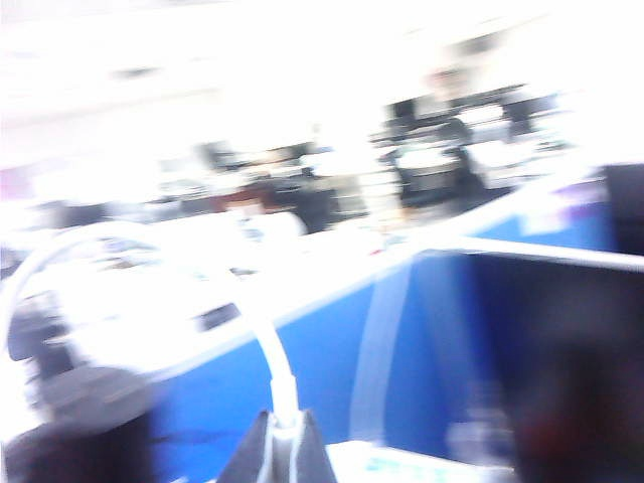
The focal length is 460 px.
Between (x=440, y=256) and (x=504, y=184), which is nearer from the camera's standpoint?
(x=440, y=256)

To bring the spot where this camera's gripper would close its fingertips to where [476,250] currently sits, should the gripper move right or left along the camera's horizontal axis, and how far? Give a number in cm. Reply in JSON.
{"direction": "right", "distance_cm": 18.1}

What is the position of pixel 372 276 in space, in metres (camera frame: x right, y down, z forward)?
(0.077, 0.062, 0.780)

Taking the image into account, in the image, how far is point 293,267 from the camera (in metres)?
2.438

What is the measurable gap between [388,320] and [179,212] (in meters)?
2.977

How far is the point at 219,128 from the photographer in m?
4.526

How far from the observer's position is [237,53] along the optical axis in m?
4.350

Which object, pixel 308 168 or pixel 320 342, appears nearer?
pixel 320 342

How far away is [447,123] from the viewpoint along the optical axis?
3.961m

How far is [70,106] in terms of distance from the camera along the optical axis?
4077 mm

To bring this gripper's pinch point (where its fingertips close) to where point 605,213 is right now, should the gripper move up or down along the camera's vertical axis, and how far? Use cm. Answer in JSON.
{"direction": "up", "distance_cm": 7.7}

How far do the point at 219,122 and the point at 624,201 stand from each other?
429.5cm

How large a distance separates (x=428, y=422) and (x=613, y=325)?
52.1 centimetres

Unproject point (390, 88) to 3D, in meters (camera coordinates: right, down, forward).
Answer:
(0.610, -1.469, 4.433)

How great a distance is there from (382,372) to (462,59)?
4377 millimetres

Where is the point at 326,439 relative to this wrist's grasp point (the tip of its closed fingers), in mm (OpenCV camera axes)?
(7, 288, 655)

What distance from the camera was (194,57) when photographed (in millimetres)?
4285

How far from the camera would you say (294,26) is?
4.353 metres

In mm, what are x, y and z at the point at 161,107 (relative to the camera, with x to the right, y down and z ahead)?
(-1580, -1263, 4368)

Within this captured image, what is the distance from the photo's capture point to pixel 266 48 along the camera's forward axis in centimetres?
435.9

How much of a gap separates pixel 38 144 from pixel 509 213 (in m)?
4.303

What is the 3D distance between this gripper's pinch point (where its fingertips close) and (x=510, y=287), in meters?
0.461

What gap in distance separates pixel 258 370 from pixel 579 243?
0.798 metres

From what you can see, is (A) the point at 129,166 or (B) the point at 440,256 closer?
(B) the point at 440,256

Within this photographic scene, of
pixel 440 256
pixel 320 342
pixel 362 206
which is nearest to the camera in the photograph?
pixel 320 342

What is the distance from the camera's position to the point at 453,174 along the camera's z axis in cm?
382.3

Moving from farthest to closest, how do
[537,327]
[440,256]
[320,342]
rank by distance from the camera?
1. [440,256]
2. [320,342]
3. [537,327]
